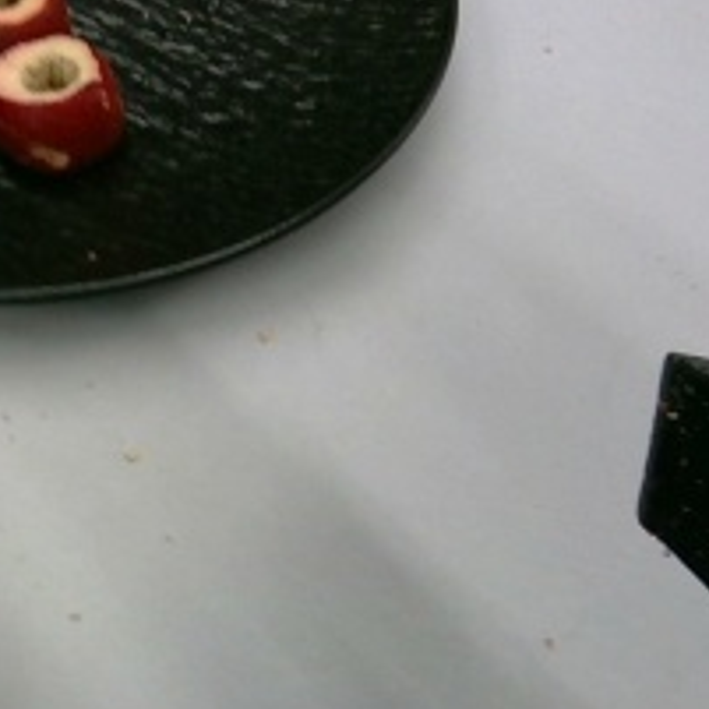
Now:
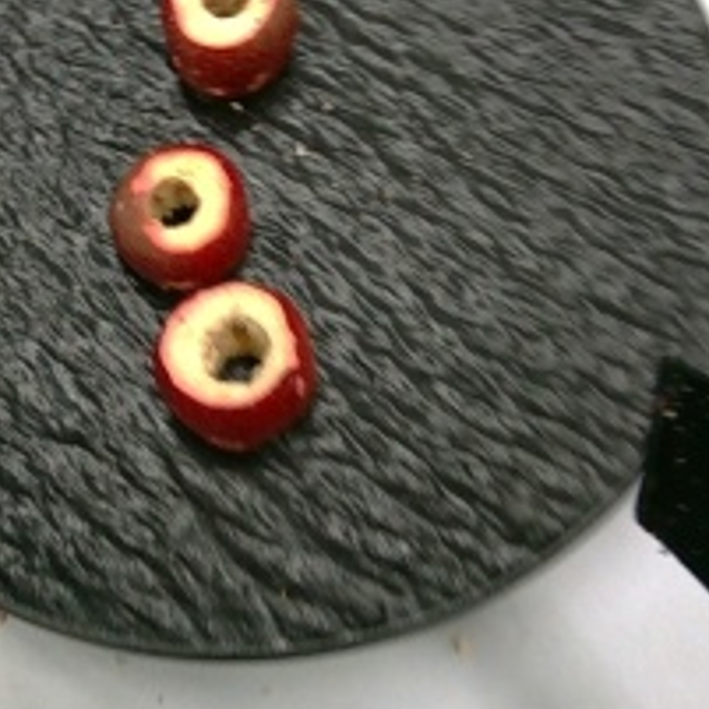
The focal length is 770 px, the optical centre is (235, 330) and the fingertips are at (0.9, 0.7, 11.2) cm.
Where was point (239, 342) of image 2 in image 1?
[52, 74]
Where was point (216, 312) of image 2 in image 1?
[33, 52]
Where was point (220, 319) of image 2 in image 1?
[36, 57]
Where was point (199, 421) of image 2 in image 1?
[17, 125]
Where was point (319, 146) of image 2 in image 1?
out of view
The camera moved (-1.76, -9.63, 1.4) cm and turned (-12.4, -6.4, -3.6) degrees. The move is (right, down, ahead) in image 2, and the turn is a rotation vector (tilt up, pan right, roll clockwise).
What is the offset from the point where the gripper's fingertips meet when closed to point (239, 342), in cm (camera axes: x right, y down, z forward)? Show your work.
Same point in image 1: (52, 74)
Lens distortion: small
Corrected for the turn = (52, 74) rotated by (12.4, 6.4, 3.6) degrees = (150, -131)
Parallax in y = -131 - 342 = -473 px
Pixels from centre = -131 - 330 = -461 px
Depth = (focal length * move down - pixels from centre * move ahead) / parallax = (770 * (-9.63) - (-461) * 1.4) / (-473) = (-7415.1 - (-645.4)) / (-473) = -6769.7 / (-473) = 14.3 cm
Right of the camera = (x - centre x) * depth / focal length = (239 - 235) * 14.3 / 770 = 0.1 cm
Down from the camera = (y - centre y) * depth / focal length = (342 - 330) * 14.3 / 770 = 0.2 cm
Offset = (right, down, depth) - fingertips = (0.1, 0.2, 14.3) - (0.9, 0.7, 11.2) = (-0.8, -0.5, 3.1) cm
Between the fingers? no
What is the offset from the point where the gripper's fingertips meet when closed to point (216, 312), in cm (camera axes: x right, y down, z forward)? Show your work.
Same point in image 1: (33, 52)
Lens distortion: small
Corrected for the turn = (33, 52) rotated by (12.4, 6.4, 3.6) degrees = (130, -158)
Parallax in y = -158 - 312 = -470 px
Pixels from centre = -158 - 330 = -488 px
Depth = (focal length * move down - pixels from centre * move ahead) / parallax = (770 * (-9.63) - (-488) * 1.4) / (-470) = (-7415.1 - (-683.2)) / (-470) = -6731.9 / (-470) = 14.3 cm
Right of the camera = (x - centre x) * depth / focal length = (216 - 235) * 14.3 / 770 = -0.4 cm
Down from the camera = (y - centre y) * depth / focal length = (312 - 330) * 14.3 / 770 = -0.3 cm
Offset = (right, down, depth) - fingertips = (-0.4, -0.3, 14.3) - (0.9, 0.7, 11.2) = (-1.3, -1.0, 3.1) cm
Between the fingers? no
